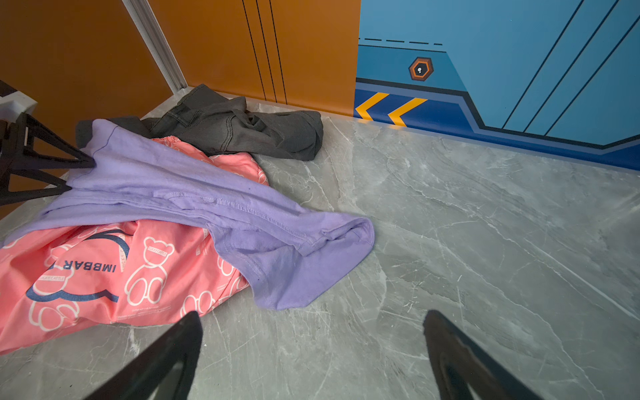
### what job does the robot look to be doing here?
It looks to be picking up or sorting a pile of clothes and fabric items on the floor.

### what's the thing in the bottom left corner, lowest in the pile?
It's a coral-pink fabric item printed with white teddy bear outlines and some lettering.

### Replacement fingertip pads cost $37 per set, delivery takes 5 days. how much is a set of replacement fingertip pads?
$37 per set

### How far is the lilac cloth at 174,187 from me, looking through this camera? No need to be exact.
30 cm

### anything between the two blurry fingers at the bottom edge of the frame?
No, those fingers are open and not holding anything.

